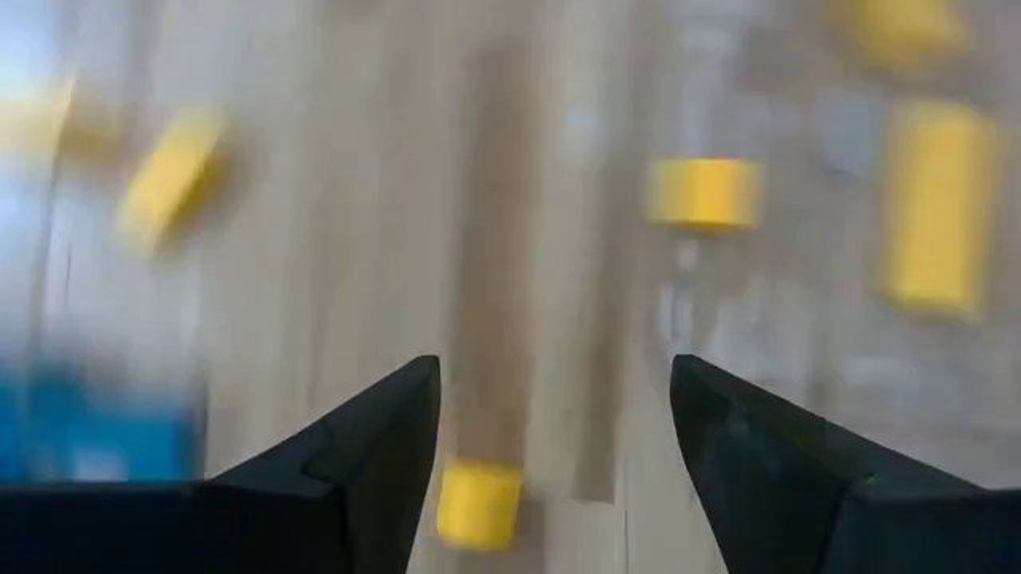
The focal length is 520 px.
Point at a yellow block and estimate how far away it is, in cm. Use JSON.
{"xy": [477, 503], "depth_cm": 24.1}
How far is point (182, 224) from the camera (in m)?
0.273
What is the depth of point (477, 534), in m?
0.236
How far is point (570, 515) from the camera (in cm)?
25.3
